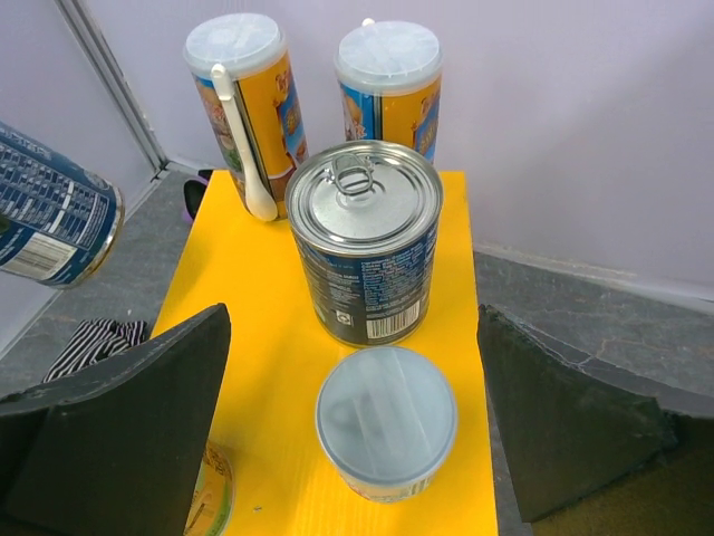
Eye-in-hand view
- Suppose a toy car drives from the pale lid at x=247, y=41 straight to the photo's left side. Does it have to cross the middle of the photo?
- No.
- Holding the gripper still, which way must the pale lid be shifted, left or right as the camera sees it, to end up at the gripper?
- Right.
